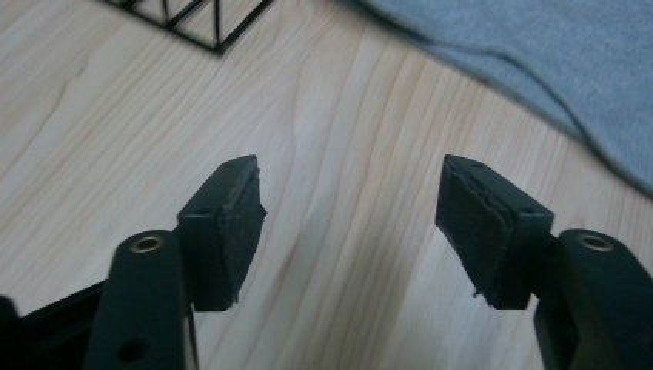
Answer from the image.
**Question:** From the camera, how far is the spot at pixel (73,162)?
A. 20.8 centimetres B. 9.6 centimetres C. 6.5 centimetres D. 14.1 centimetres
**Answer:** D

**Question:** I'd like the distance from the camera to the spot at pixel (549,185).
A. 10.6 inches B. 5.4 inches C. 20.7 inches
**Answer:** B

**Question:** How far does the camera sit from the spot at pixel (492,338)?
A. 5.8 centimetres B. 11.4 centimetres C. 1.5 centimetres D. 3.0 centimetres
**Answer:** B

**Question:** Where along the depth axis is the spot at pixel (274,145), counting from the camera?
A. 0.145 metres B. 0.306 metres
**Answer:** A

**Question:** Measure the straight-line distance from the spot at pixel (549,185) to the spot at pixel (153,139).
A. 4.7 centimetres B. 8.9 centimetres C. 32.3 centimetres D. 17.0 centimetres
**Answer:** D

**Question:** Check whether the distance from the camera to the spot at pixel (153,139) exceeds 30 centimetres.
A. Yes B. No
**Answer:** B

